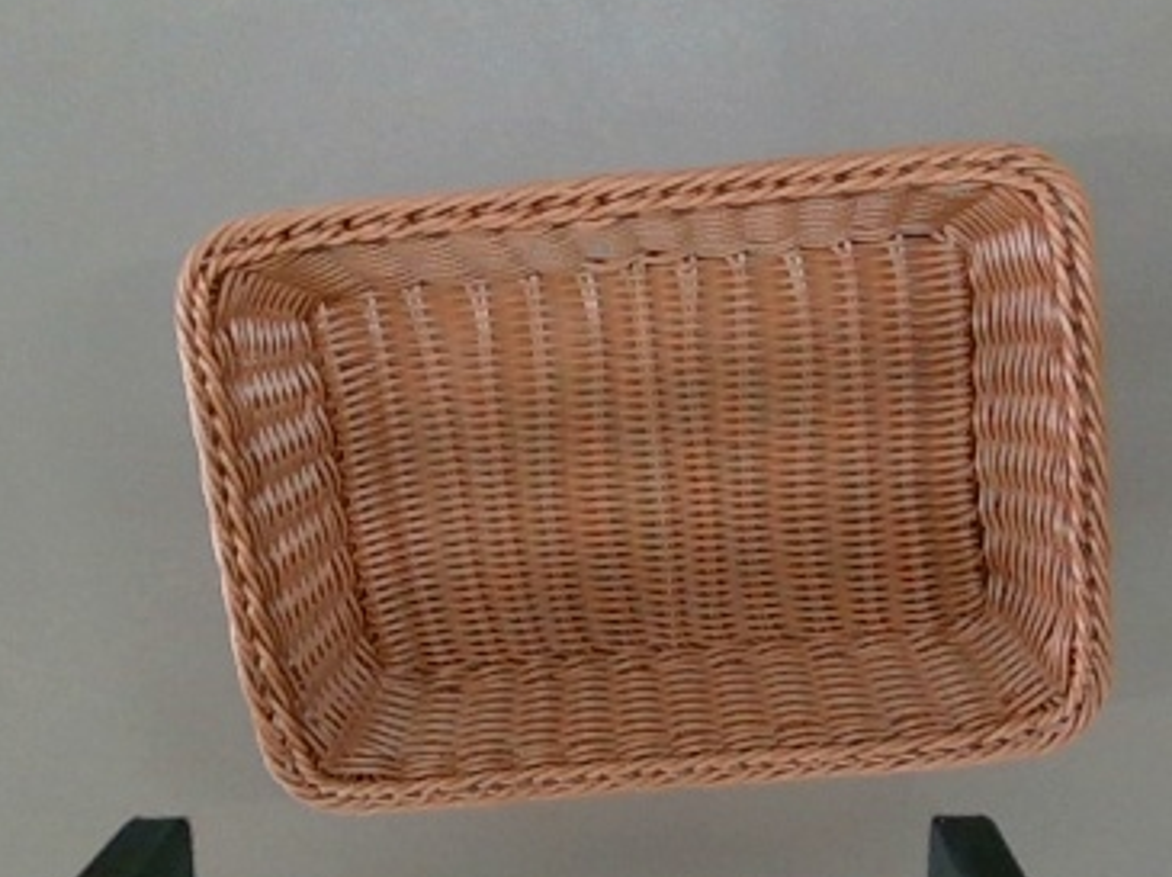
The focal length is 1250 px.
Please tell me how long the brown basket is. A rough figure will do. Tell me briefly.

Looks like 0.34 m.

Measure the width of the brown basket from the image. A rough figure will do. Tell me briefly.

0.24 m wide.

